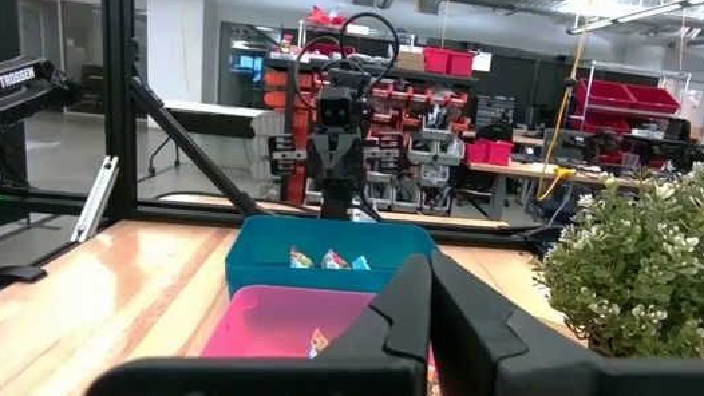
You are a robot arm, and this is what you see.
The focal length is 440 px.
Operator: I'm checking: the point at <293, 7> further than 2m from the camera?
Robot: yes
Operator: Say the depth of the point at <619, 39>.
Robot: ~4.42m
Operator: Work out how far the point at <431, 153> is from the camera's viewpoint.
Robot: ~2.28m
